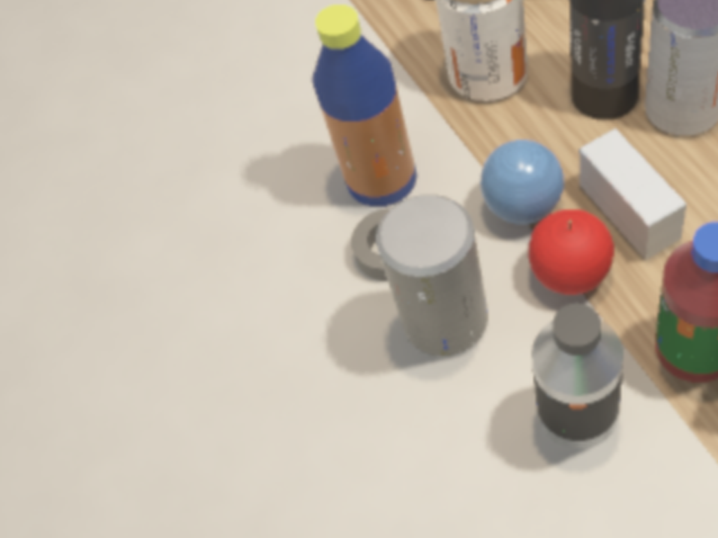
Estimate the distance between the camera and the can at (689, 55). About 73.0 centimeters
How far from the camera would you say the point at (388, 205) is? About 83.2 centimeters
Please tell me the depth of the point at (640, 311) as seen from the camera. About 73.2 centimeters
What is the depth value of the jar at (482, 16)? About 78.5 centimeters
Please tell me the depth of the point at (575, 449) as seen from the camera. About 68.5 centimeters
